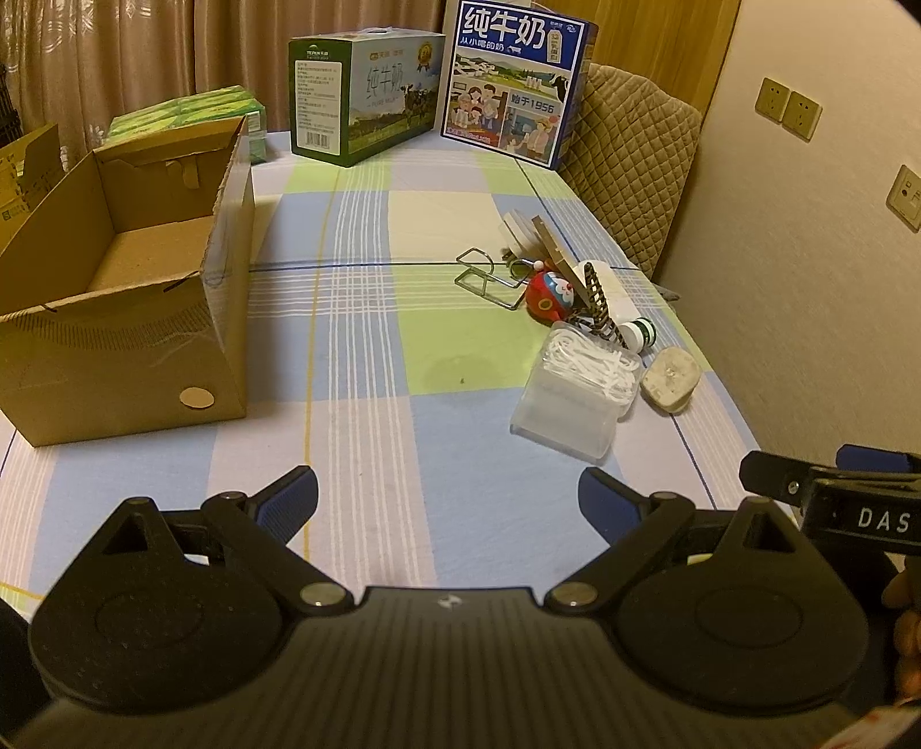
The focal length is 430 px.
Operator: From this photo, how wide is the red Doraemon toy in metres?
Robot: Approx. 0.045m
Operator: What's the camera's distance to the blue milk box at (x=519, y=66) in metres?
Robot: Approx. 0.580m
